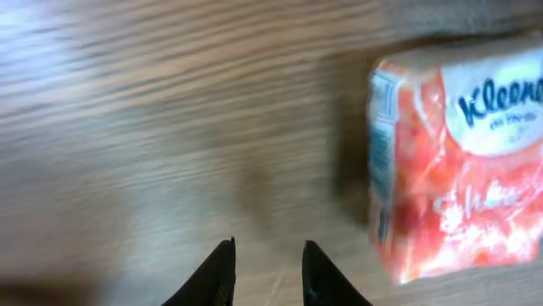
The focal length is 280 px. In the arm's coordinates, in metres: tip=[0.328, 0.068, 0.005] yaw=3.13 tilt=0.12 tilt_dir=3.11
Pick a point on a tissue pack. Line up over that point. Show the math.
Tissue pack: at (459, 161)
Going straight down, the gripper lands at: (263, 221)
Error right in the picture ≈ 0.051 m
Error up in the picture ≈ 0.039 m
Picture right, in the arm's axes = (cos(yaw), sin(yaw)) = (cos(3.13), sin(3.13)) = (-1.000, 0.012)
Picture up, in the arm's axes = (-sin(yaw), cos(yaw)) = (-0.012, -1.000)
Move = error right × picture right + error up × picture up = 0.051 × (-1.000, 0.012) + 0.039 × (-0.012, -1.000) = (-0.051, -0.038) m
Target = tip + move = (0.328, 0.068) + (-0.051, -0.038) = (0.277, 0.030) m
Length of the move = √((-0.051)² + (-0.038)²) = 0.064 m
Lined up before the move (within 0.02 m)? 0.064 ≥ 0.02, so no
